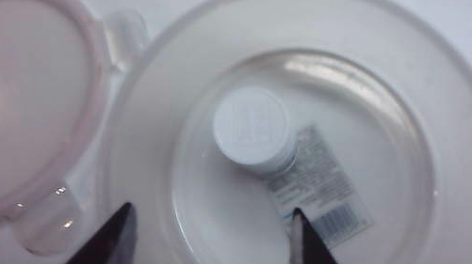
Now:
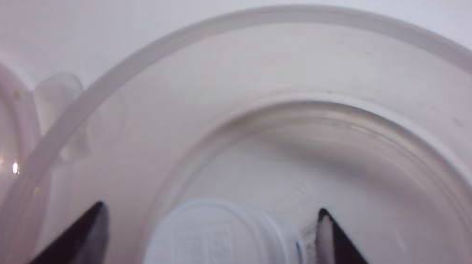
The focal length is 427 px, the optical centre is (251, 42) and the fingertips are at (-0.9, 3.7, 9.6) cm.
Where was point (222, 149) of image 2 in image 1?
[243, 77]
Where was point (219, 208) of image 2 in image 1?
[263, 92]
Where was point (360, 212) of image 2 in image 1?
[336, 125]
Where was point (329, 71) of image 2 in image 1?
[324, 30]
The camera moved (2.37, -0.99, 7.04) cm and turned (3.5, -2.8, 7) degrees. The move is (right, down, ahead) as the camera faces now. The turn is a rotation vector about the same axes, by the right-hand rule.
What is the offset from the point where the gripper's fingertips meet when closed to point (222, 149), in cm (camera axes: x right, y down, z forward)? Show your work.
Same point in image 1: (243, 77)
Lens distortion: small
With the camera's turn undone = (243, 77) rotated by (-3.5, 2.8, -7) degrees = (270, 103)
Disparity in x = 270 − 222 = 48 px
Pixels from centre = 270 − 251 = 19 px
Depth = (focal length × move right − pixels from centre × move ahead) ÷ disparity = (427 × 2.37 − 19 × 7.04) ÷ 48 = (1011.99 − 133.76) ÷ 48 = 878.23 ÷ 48 = 18.3 cm
Right of the camera = (x − centre x) × depth ÷ focal length = (222 − 251) × 18.3 ÷ 427 = -1.2 cm
Down from the camera = (y − centre y) × depth ÷ focal length = (149 − 42) × 18.3 ÷ 427 = 4.6 cm
From the fingertips = (right, down, depth) − fingertips = (-1.2, 4.6, 18.3) − (-0.9, 3.7, 9.6) = (-0.3, 0.9, 8.7) cm
Would the fingertips close on that exact spot? no
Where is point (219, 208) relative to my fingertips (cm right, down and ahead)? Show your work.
Same point in image 1: (263, 92)
Lens distortion: small
With the camera's turn undone = (263, 92) rotated by (-3.5, 2.8, -7) degrees = (292, 116)
Disparity in y = 116 − 208 = -92 px
Pixels from centre = 116 − 42 = 74 px
Depth = (focal length × move down − pixels from centre × move ahead) ÷ disparity = (427 × (-0.99) − 74 × 7.04) ÷ (-92) = (-422.73 − 520.96) ÷ (-92) = -943.69 ÷ (-92) = 10.3 cm
Right of the camera = (x − centre x) × depth ÷ focal length = (219 − 251) × 10.3 ÷ 427 = -0.8 cm
Down from the camera = (y − centre y) × depth ÷ focal length = (208 − 42) × 10.3 ÷ 427 = 4.0 cm
From the fingertips = (right, down, depth) − fingertips = (-0.8, 4.0, 10.3) − (-0.9, 3.7, 9.6) = (0.1, 0.3, 0.7) cm
Would the fingertips close on that exact spot? yes
